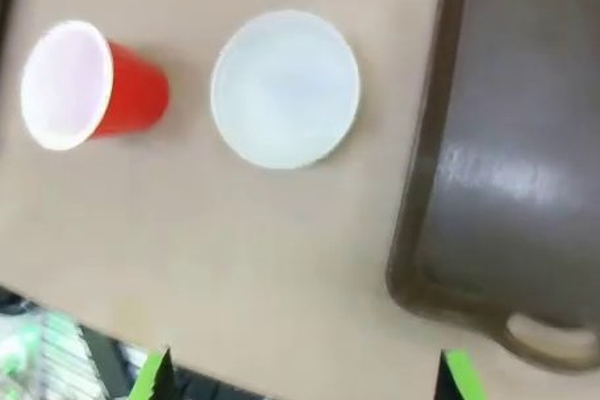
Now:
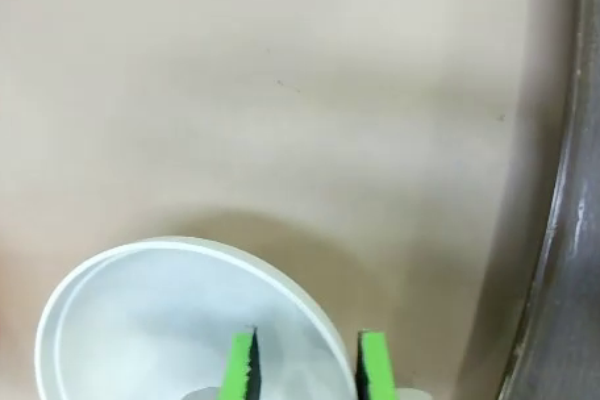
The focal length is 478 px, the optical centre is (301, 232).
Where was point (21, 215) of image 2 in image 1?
[197, 41]
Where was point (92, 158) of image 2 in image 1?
[241, 11]
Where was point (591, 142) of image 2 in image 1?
out of view
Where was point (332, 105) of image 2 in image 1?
out of view
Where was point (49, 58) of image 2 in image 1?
out of view
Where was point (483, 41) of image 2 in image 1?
out of view
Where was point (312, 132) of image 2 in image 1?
out of view
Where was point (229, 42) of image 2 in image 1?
out of view
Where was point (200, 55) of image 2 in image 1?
out of view
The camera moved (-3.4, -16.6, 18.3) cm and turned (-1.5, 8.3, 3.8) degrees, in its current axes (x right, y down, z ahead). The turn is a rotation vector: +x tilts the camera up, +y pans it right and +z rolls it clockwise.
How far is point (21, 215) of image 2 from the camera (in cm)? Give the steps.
In image 1: (197, 41)
Lens distortion: too large to triangulate
Depth by eye ≈ 19.4 cm
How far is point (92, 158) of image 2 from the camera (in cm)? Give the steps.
In image 1: (241, 11)
Lens distortion: too large to triangulate
Depth by eye ≈ 18.3 cm
